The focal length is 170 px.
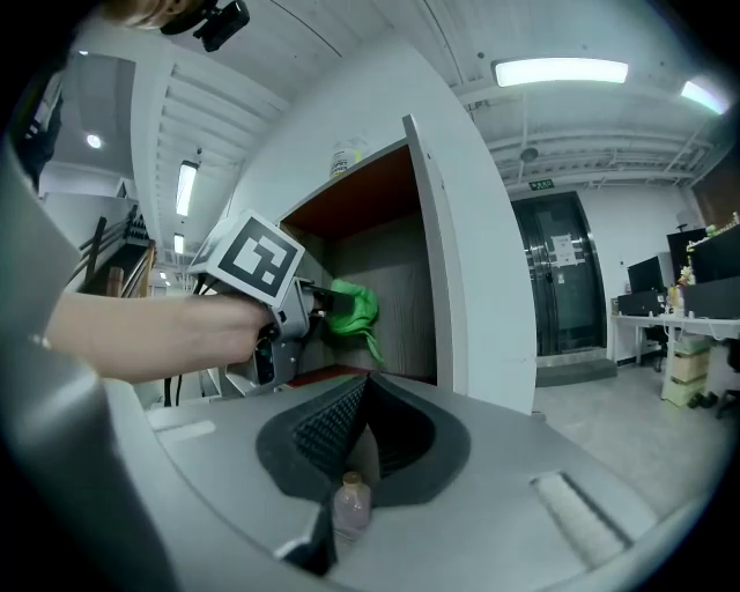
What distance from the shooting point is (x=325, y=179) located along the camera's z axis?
1.414ft

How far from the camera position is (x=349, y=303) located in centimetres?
25.4

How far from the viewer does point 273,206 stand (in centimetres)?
62.7

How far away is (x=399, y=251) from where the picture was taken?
0.961ft

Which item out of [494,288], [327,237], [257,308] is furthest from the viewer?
[327,237]

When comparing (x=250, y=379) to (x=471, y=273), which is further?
(x=471, y=273)

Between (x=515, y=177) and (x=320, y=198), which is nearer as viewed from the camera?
(x=320, y=198)

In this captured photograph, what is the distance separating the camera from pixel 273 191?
0.66 meters

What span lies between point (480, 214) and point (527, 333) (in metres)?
0.17

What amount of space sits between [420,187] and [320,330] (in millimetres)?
295

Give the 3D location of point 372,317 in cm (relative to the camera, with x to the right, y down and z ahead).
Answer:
(0.3, 4.3, 28.6)

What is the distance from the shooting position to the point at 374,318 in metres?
0.31

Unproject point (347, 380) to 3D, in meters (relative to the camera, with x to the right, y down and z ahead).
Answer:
(-0.014, 0.054, 0.098)

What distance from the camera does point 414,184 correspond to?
0.690 ft

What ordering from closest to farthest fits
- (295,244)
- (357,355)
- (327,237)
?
(295,244) < (357,355) < (327,237)

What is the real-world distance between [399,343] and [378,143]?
43.5 centimetres

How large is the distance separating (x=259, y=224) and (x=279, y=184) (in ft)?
2.35

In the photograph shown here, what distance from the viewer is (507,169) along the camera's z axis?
63.85 inches

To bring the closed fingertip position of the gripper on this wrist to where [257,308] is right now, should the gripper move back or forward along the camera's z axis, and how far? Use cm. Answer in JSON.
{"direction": "forward", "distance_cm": 2.6}

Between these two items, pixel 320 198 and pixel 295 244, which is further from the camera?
pixel 320 198

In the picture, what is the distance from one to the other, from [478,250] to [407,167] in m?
0.14

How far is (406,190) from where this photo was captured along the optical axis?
0.22 metres

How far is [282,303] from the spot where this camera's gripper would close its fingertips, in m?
0.09

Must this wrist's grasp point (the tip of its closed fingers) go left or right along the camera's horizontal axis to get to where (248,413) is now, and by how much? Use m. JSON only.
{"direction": "left", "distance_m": 0.043}

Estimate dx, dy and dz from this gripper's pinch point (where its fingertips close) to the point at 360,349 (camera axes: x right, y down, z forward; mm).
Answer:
(-13, 58, 212)

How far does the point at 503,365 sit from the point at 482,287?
0.11 m

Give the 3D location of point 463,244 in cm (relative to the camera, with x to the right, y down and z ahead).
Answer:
(13.2, -6.7, 22.9)
